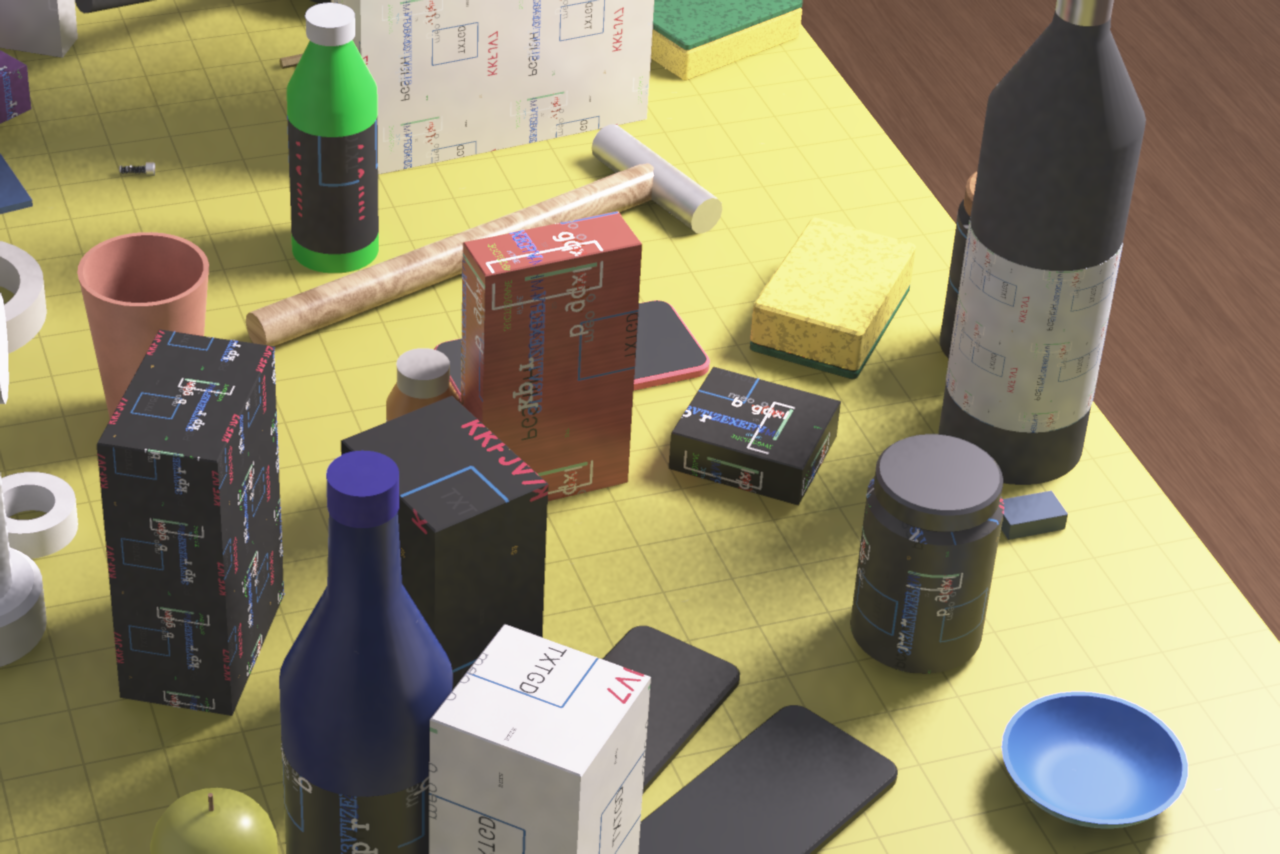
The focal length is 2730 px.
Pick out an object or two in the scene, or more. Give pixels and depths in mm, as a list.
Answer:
- bottle (1044,248): 1522 mm
- box (555,347): 1523 mm

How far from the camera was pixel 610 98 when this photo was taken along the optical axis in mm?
1905

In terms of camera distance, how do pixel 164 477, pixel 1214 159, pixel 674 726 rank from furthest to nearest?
pixel 1214 159 > pixel 674 726 > pixel 164 477

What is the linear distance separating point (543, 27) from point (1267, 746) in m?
0.709

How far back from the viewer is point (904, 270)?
1.744 metres

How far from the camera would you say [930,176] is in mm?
3099

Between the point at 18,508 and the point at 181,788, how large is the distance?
245mm

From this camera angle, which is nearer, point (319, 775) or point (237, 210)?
point (319, 775)

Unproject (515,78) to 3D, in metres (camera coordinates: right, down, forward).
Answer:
(-0.085, -0.237, 1.859)

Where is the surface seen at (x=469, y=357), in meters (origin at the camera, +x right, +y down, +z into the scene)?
(-0.096, -0.039, 1.530)

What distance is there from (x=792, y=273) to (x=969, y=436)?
0.177 m

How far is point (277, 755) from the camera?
1419 millimetres

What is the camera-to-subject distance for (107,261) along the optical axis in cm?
159.1

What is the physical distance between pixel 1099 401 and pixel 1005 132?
1316mm

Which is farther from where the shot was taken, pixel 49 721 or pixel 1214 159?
pixel 1214 159

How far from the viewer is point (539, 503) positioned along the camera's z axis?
1360 mm

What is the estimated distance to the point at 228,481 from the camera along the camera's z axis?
1.359 meters

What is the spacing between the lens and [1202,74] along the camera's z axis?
331.0cm
